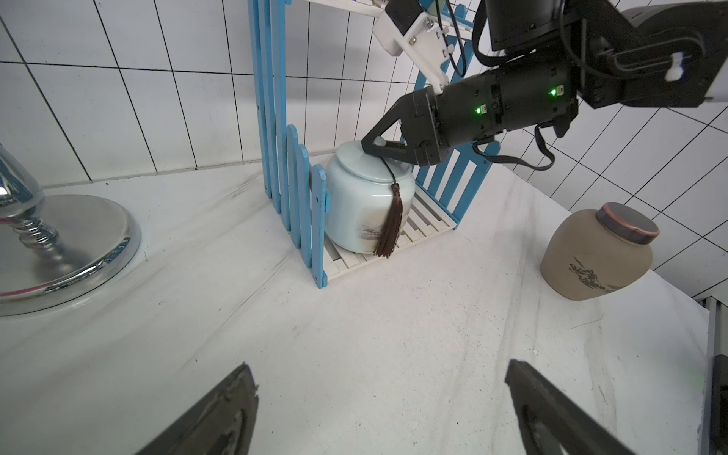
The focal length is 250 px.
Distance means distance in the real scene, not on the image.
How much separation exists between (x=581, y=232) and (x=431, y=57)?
13.46 inches

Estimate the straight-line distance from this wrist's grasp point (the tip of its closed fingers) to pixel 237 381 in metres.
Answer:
0.048

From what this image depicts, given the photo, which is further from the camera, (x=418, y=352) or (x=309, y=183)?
(x=418, y=352)

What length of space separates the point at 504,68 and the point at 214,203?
40.4cm

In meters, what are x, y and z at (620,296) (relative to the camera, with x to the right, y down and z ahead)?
(0.466, 0.121, 0.483)

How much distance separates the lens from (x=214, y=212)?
377mm

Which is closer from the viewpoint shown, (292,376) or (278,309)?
(292,376)

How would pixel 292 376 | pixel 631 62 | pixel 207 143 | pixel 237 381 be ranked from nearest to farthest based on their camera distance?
pixel 237 381 < pixel 631 62 < pixel 292 376 < pixel 207 143

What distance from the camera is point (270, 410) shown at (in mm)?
237

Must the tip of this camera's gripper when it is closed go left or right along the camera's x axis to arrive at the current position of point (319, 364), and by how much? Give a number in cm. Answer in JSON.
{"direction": "left", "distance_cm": 6.0}

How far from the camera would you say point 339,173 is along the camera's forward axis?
29.9cm

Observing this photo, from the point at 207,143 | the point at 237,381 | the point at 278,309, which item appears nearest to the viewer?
the point at 237,381

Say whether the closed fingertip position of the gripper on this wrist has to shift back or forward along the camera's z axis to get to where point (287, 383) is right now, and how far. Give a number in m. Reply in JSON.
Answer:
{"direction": "forward", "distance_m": 0.159}

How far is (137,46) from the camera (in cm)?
33.1

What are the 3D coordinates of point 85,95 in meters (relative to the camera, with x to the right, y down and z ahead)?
(-0.371, -0.159, 0.327)

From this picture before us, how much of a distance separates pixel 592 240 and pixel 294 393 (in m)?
0.443

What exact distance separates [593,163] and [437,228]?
20.42 inches

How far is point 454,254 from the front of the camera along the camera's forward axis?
17.49 inches

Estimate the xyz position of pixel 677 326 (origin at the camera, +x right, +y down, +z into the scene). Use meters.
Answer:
(0.549, 0.168, 0.461)

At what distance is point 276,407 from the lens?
23.9cm

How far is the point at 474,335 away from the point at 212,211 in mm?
410

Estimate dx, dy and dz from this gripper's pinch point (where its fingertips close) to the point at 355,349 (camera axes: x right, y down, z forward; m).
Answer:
(-0.022, 0.080, 0.198)

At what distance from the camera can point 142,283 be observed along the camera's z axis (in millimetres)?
283

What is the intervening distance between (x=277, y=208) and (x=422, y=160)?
0.254 meters

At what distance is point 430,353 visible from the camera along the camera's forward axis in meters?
0.312

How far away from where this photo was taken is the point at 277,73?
244 mm

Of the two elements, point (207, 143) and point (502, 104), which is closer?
point (502, 104)
